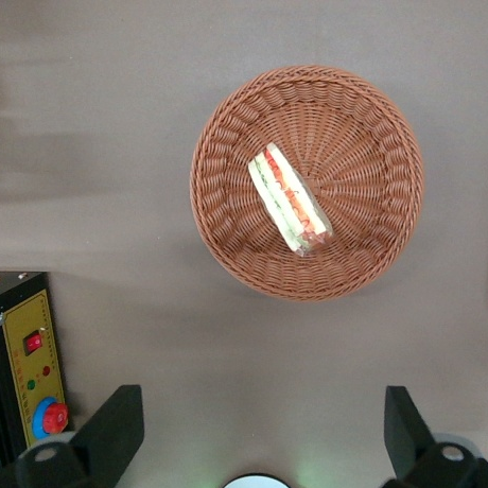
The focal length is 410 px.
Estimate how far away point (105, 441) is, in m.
0.119
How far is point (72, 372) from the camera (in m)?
0.649
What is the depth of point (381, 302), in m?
0.615
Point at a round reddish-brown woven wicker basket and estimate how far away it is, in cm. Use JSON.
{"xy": [338, 129], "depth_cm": 53.6}
